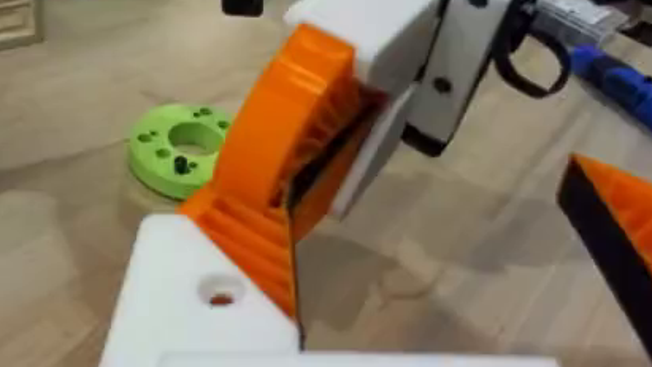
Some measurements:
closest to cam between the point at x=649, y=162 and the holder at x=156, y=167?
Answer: holder at x=156, y=167
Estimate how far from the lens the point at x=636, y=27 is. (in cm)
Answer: 142.6
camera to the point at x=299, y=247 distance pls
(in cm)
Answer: 38.1
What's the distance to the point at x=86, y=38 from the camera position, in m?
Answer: 0.490
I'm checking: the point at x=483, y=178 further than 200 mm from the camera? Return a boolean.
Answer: true
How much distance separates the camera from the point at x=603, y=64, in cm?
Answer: 68.4
